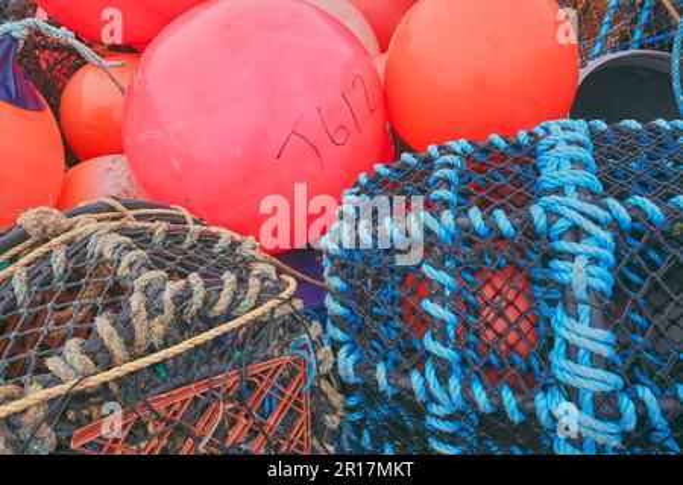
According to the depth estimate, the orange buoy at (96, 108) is 2.0 m from the camera.
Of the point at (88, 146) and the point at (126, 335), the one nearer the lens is the point at (126, 335).
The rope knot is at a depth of 1.3 m.
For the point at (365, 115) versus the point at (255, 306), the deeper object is the point at (365, 115).
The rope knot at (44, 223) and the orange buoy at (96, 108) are 0.7 m apart.
